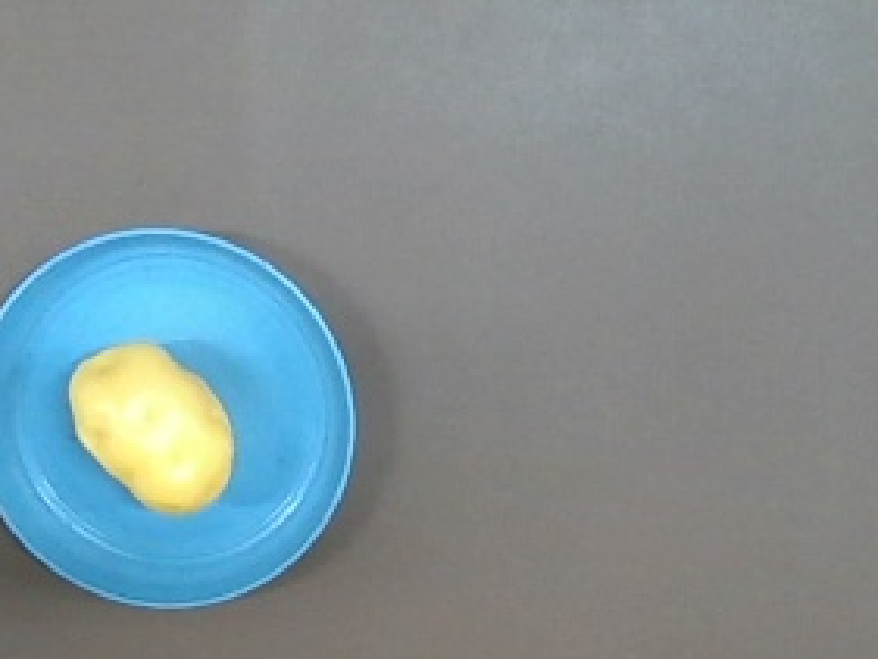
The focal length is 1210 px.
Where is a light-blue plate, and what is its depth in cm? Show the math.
Location: (198, 295)
Edges: (164, 229), (164, 607)
Apparent size = 607 - 229 = 378 px
Real size ≈ 19.6 cm
Distance from the camera = focal length · real size / apparent size = 1210 · 19.6 / 378 = 62.7 cm
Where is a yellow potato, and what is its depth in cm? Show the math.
Location: (148, 413)
Edges: (90, 360), (223, 493)
Apparent size = √((223 - 90)² + (493 - 360)²) = 188 px
Real size ≈ 9.0 cm
Distance from the camera = focal length · real size / apparent size = 1210 · 9.0 / 188 = 57.9 cm
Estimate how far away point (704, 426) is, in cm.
62.4
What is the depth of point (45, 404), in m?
0.627
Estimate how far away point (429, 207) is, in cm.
60.8
